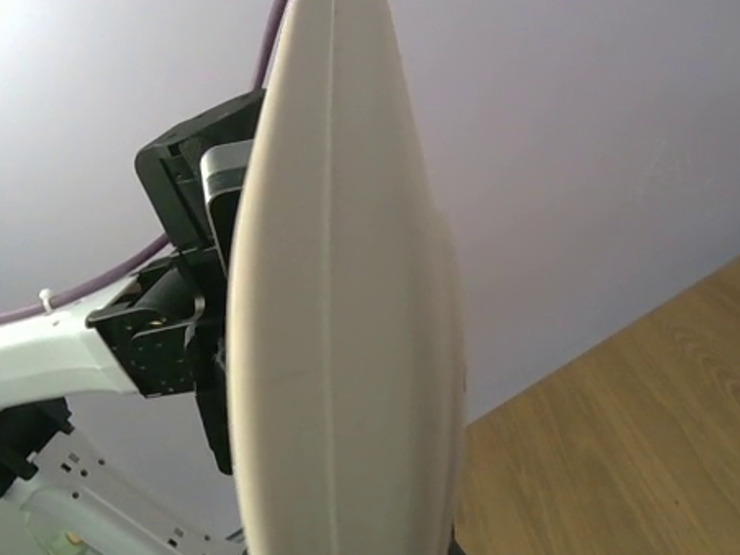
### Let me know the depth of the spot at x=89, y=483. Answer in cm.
49.3 centimeters

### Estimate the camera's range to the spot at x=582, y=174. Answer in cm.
72.4 centimeters

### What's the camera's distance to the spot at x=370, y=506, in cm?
5.3 centimeters

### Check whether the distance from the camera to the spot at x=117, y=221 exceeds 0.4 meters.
yep

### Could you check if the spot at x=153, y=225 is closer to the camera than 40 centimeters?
nope

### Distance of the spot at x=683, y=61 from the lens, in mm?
685 millimeters

